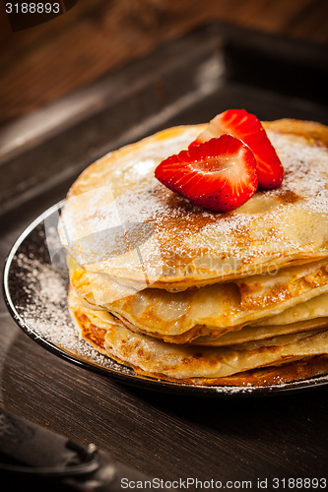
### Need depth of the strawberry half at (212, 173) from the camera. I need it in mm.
The camera is separated from the strawberry half at (212, 173) by 338 mm.

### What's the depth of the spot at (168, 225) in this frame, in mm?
From where the picture was taken, the spot at (168, 225) is about 344 mm away.

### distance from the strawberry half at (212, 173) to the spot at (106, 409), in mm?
The distance of the strawberry half at (212, 173) from the spot at (106, 409) is about 95 mm.

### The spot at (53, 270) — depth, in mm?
The distance from the camera to the spot at (53, 270) comes out to 406 mm.

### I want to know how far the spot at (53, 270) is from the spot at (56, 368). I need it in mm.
distance from the spot at (53, 270) to the spot at (56, 368) is roughly 49 mm

